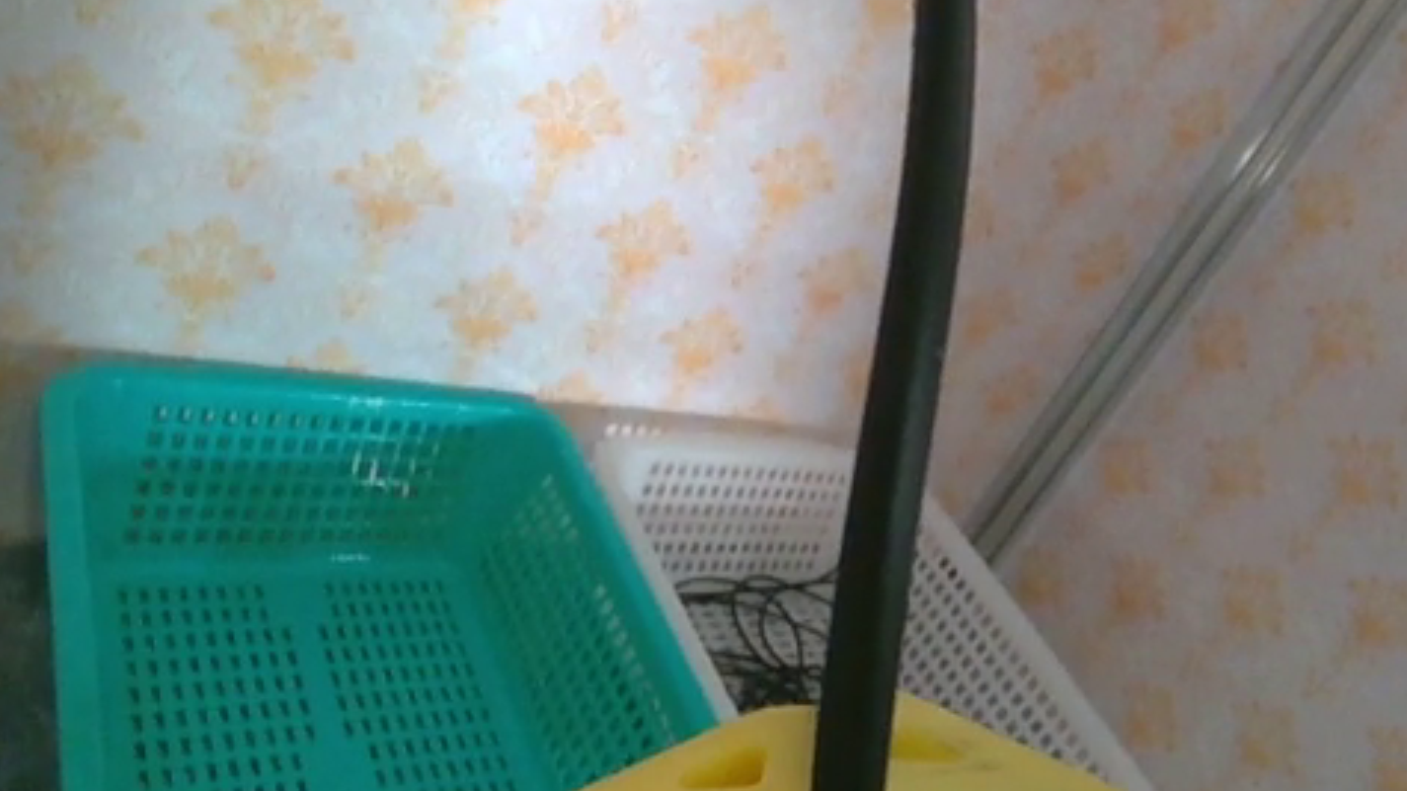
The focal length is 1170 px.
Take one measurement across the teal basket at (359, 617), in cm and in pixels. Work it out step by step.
Actual size ≈ 27.0 cm
Edge pixels: (59, 702), (710, 669)
Size in the image = √((710 - 59)² + (702 - 669)²) = 652 px
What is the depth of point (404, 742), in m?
0.577
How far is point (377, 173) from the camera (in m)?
0.566
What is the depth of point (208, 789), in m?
0.509
